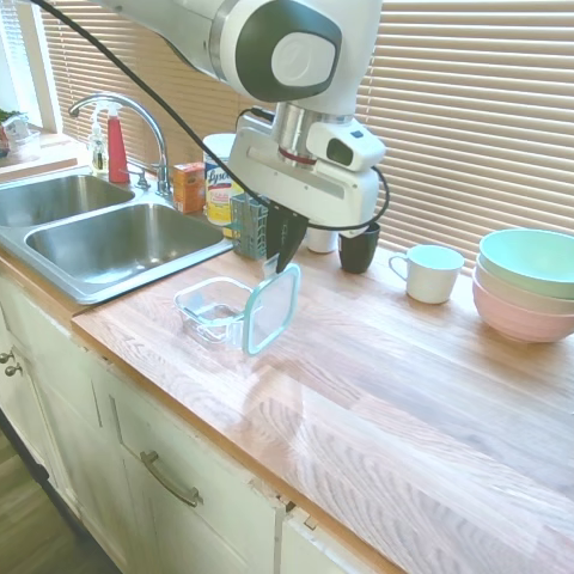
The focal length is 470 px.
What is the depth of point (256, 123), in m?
0.572
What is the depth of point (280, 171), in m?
0.561
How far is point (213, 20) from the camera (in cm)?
41.9
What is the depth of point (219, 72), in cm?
44.3
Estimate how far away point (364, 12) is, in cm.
43.8
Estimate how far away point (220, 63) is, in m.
0.428
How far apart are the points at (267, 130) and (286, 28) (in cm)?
17.1
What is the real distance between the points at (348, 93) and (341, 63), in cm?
3.6
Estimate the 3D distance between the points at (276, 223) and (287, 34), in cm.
24.5
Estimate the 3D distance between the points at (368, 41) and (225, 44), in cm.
14.9
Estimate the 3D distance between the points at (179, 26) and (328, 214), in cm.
24.8
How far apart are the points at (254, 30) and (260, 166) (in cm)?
19.9
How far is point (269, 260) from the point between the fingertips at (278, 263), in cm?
1.5
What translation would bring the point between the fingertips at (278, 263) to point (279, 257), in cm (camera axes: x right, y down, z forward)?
0.1, -0.7, -2.0
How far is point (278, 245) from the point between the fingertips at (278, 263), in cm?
2.9
